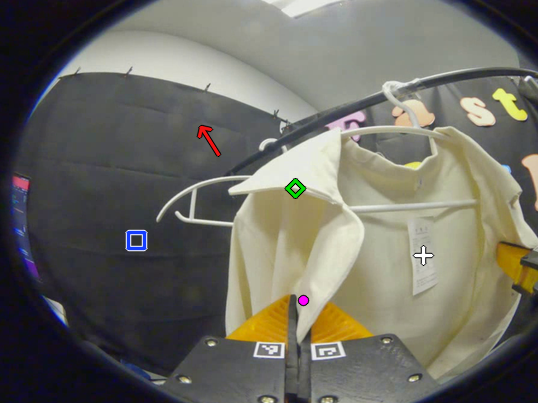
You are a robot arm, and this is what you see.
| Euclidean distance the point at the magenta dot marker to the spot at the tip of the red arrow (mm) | 1213 |
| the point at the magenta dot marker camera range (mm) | 113 |
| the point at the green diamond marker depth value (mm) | 135 |
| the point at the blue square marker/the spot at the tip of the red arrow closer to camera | point at the blue square marker |
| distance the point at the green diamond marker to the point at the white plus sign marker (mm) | 190 |
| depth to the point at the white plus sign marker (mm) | 169 |
